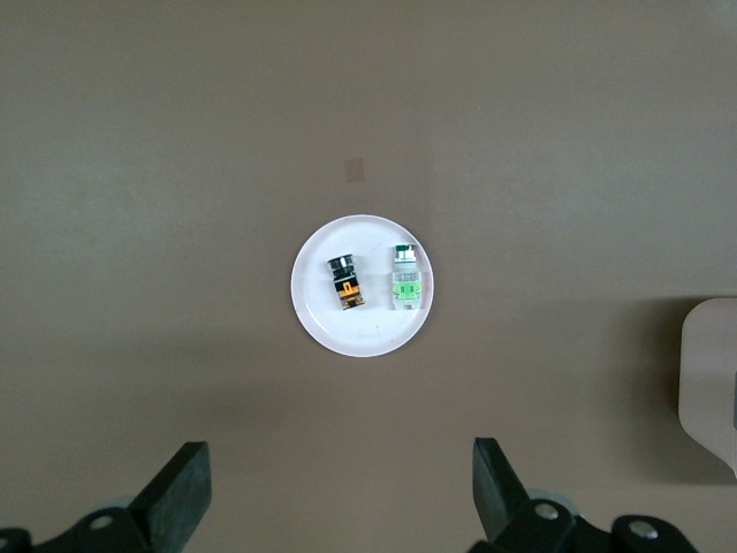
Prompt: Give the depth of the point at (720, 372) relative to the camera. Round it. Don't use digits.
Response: Fifty-one centimetres

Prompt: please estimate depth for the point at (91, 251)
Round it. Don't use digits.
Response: Sixty centimetres

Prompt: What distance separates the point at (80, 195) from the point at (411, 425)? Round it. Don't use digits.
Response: Fifty-four centimetres

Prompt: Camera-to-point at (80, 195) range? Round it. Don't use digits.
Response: Fifty-nine centimetres

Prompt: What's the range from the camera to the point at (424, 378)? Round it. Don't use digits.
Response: Sixty centimetres

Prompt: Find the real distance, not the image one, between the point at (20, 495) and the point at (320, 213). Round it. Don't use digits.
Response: Fifty-seven centimetres

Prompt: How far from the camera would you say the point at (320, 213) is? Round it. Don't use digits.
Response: Fifty-nine centimetres

